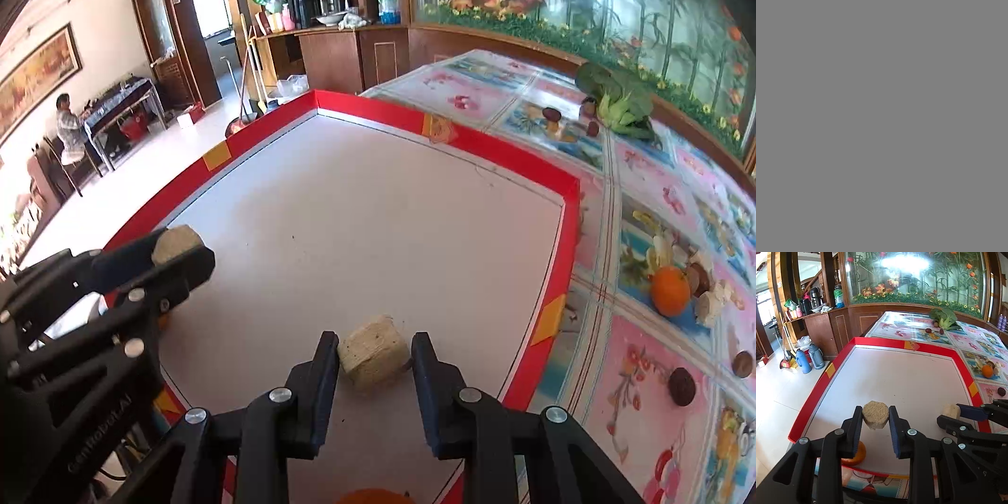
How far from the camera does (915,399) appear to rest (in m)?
0.18

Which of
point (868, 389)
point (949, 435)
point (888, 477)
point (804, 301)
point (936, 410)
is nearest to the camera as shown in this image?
point (888, 477)

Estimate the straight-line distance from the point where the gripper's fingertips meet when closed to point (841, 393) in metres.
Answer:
0.08

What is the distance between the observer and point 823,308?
3.654 ft

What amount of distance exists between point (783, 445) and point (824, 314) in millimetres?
1479

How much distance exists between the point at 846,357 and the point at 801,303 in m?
1.52

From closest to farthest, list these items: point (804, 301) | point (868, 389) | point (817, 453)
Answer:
point (817, 453), point (868, 389), point (804, 301)

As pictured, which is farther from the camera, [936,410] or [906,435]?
[936,410]

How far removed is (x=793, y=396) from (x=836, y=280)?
5.153ft

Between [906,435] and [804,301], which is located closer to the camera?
[906,435]

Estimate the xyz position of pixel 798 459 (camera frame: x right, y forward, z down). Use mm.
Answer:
(-45, 42, 46)

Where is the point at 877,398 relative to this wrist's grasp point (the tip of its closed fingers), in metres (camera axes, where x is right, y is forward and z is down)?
(0.002, 0.049, -0.006)

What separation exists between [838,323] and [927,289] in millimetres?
1146

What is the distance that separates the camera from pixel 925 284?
3.216 ft

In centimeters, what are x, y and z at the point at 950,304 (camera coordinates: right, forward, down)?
(82.9, 104.4, -87.0)

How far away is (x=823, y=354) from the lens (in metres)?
1.57

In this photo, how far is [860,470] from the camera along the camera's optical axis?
0.08 meters

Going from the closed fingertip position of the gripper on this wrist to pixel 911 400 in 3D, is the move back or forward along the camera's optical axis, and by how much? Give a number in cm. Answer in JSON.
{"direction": "forward", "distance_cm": 4.6}

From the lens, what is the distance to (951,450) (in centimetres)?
5.5

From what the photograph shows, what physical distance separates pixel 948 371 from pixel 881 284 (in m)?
1.32

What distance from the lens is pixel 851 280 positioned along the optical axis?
1037 mm

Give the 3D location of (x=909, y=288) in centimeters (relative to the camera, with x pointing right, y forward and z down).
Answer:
(33.7, 105.2, -101.7)

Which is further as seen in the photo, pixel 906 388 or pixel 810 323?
pixel 810 323

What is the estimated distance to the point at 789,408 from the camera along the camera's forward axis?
102.0cm

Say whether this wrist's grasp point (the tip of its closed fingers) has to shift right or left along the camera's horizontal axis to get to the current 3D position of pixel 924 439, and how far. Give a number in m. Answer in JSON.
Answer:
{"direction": "right", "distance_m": 0.037}

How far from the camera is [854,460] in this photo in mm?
93

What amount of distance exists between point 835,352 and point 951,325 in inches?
56.42
